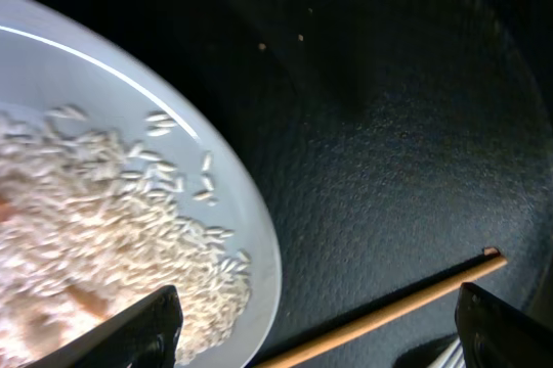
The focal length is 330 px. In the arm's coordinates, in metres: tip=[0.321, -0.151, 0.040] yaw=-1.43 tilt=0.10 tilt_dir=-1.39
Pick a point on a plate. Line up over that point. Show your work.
Plate: at (59, 66)
Spot straight below the gripper: (308, 218)
Offset right in the picture ≈ -0.074 m
Offset up in the picture ≈ 0.060 m
Picture right, in the arm's axes = (cos(yaw), sin(yaw)) = (cos(-1.43), sin(-1.43)) = (0.140, -0.990)
Picture up, in the arm's axes = (-sin(yaw), cos(yaw)) = (0.990, 0.140)
Move = offset right · picture right + offset up · picture up = -0.074 · (0.140, -0.990) + 0.060 · (0.990, 0.140) = (0.049, 0.082) m
Goal = tip + move = (0.321, -0.151) + (0.049, 0.082) = (0.370, -0.069) m
Distance to move = √(0.049² + 0.082²) = 0.096 m
Lined up before moving (within 0.02 m)? 0.096 ≥ 0.02, so no
